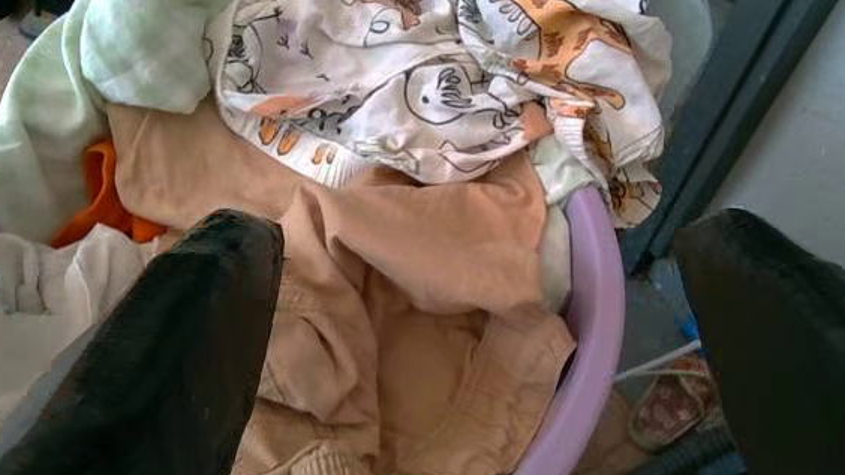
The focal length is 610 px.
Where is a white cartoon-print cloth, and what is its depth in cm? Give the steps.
Position in the image: (429, 72)
Edge pixels: (206, 39), (665, 79)
Size in the image = √((665 − 206)² + (79 − 39)²) = 461 px
True size ≈ 26.5 cm
Distance = focal length × true size ÷ size in the image = 610 × 26.5 ÷ 461 = 35.1 cm
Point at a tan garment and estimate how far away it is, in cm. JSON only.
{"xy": [415, 360], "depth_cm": 28.6}
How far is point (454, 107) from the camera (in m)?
0.33
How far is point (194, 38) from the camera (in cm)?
34.3
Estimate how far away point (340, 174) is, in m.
0.33
